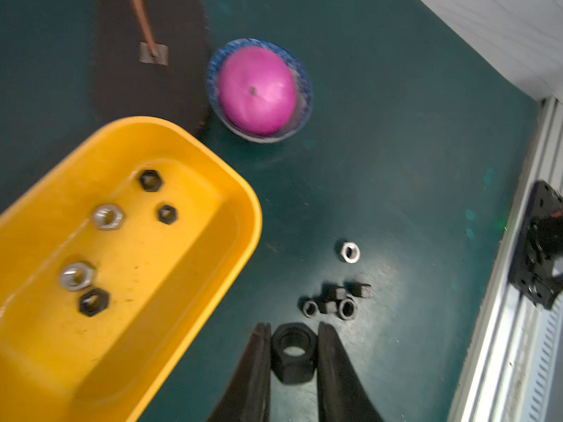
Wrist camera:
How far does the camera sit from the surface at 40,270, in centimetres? 23.5 centimetres
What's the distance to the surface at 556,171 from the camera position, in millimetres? 416 millimetres
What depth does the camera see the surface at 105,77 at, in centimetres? 25.8 centimetres
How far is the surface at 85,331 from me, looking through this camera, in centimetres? 23.6 centimetres
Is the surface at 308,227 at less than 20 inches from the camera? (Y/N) Y
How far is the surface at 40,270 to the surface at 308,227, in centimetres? 26.8 centimetres
